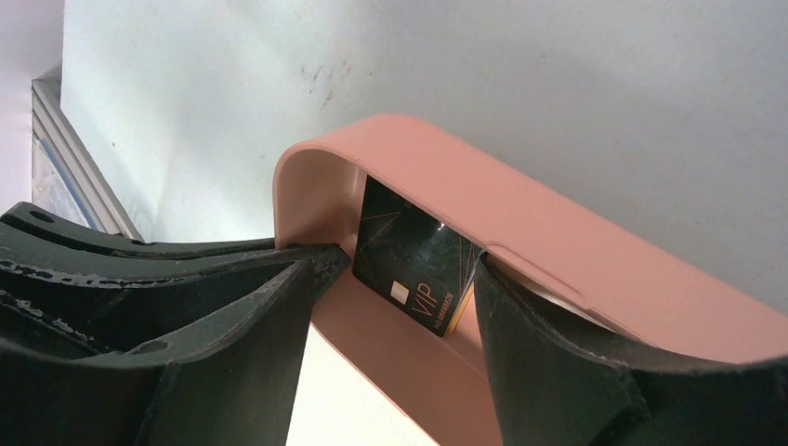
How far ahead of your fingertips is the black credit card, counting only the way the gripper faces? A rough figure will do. approx. 9 millimetres
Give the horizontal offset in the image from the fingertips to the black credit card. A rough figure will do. right by 9 millimetres
